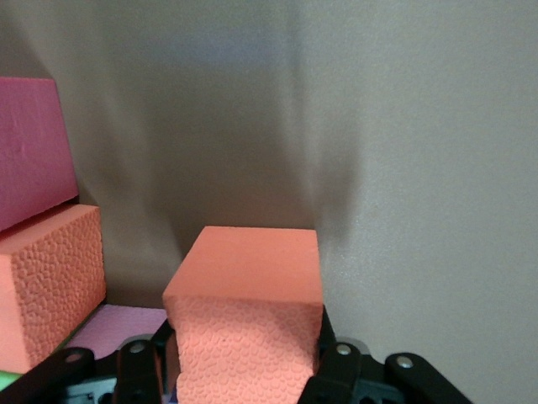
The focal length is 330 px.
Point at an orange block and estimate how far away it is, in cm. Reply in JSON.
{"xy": [244, 296], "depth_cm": 12.1}
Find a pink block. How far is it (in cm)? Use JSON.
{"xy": [38, 181], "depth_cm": 14.9}
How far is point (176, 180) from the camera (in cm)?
16.8
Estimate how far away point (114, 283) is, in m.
0.192
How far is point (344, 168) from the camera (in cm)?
16.1
